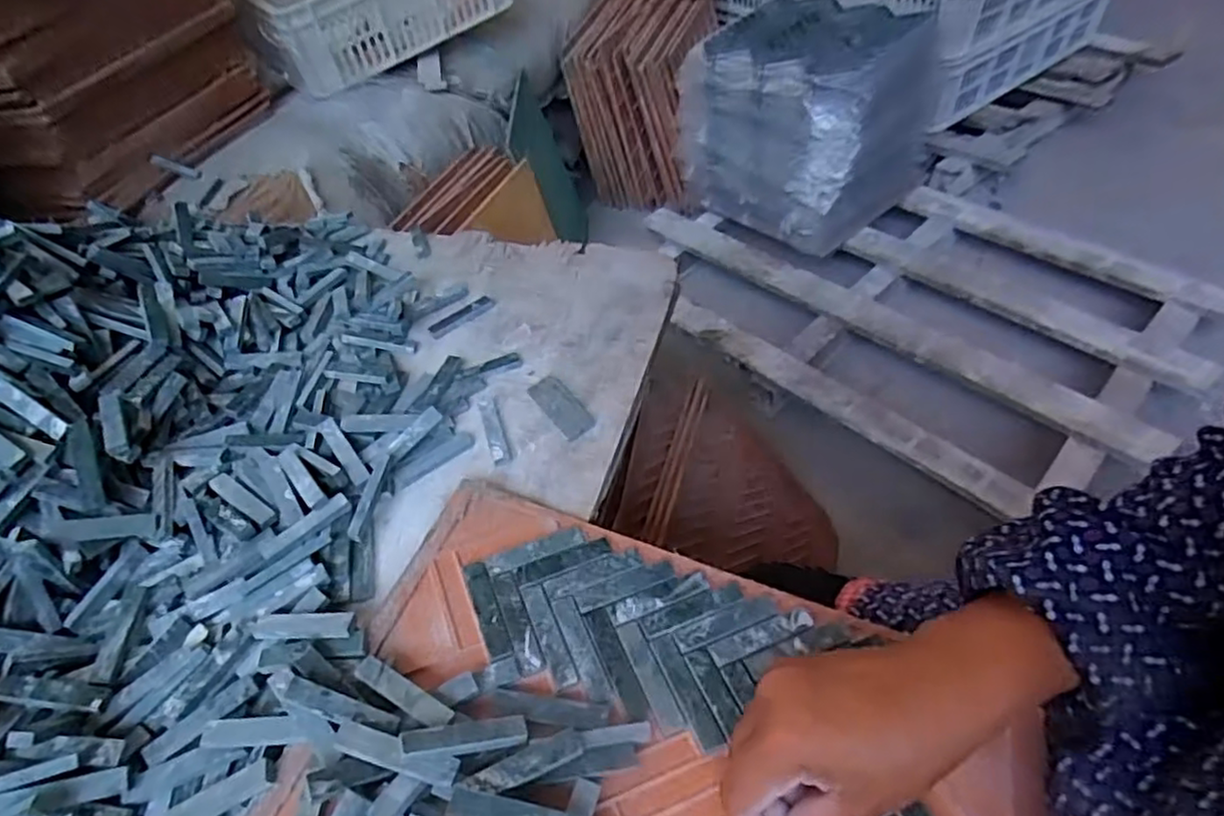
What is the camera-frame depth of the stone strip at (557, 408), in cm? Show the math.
Edges: (539, 380), (585, 433)
Physical size parallel to the image plane ~ 5.2 cm
Apparent size = sqrt((585 - 539)**2 + (433 - 380)**2) = 70 px
Focal length ~ 680 px
Distance = focal length * physical size / apparent size = 680 * 5.2 / 70 = 50.5 cm
